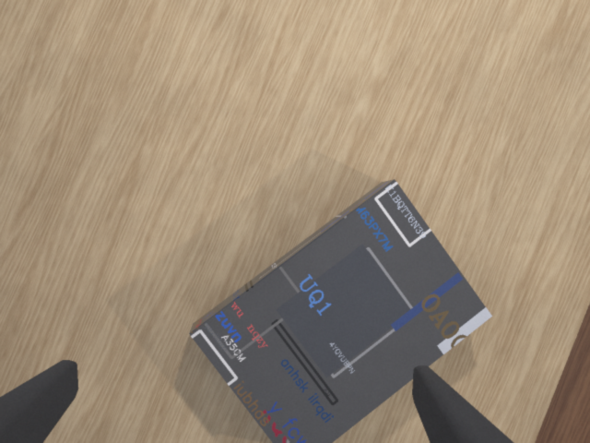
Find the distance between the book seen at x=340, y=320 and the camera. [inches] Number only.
15.0
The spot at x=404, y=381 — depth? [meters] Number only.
0.385
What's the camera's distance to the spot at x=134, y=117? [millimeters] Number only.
397
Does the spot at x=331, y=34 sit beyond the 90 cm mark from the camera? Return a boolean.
false
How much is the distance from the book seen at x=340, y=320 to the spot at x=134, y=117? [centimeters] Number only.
20.7
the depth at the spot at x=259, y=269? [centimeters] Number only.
40.8
